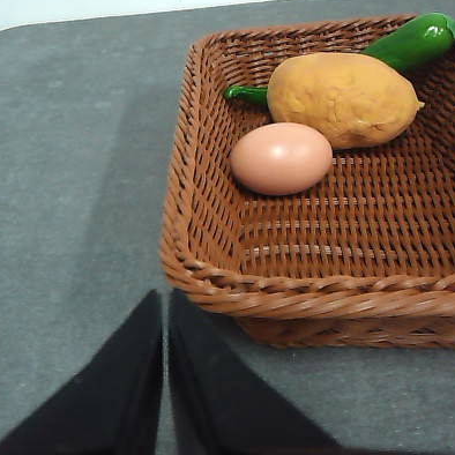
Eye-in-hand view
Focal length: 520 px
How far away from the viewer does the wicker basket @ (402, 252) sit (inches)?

The camera is 10.6 inches from the wicker basket @ (402, 252).

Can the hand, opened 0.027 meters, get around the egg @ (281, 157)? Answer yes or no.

no

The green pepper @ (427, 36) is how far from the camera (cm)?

Roughly 35.2 centimeters from the viewpoint.

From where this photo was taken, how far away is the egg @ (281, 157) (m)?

0.296 meters from the camera.

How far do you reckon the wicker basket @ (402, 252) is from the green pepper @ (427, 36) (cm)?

Around 16.5 centimeters, point to point.

